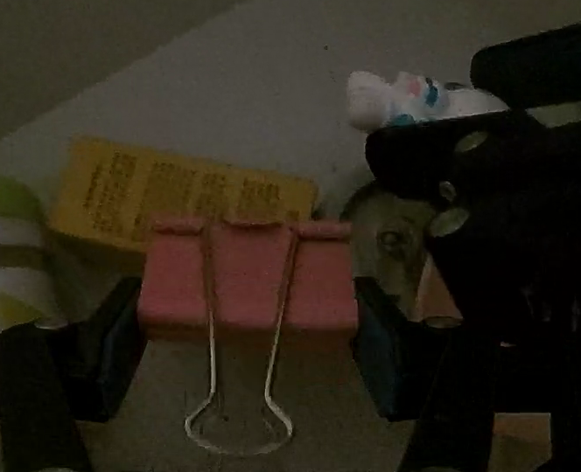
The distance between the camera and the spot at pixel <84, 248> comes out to 177 millimetres.
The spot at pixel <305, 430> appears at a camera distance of 183 millimetres.
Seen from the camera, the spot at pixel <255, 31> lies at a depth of 224 millimetres.
